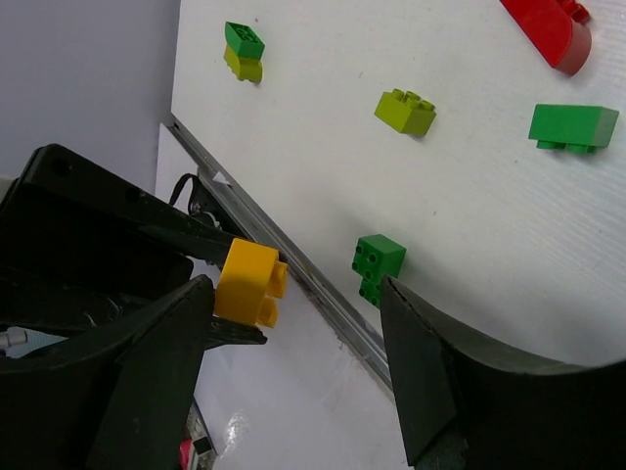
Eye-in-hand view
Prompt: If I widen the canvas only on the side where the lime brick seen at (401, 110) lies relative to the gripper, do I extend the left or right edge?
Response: right

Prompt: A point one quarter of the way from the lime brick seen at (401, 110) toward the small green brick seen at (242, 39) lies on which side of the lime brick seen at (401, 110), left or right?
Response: left

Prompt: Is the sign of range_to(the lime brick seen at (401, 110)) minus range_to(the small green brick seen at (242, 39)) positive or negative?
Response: negative

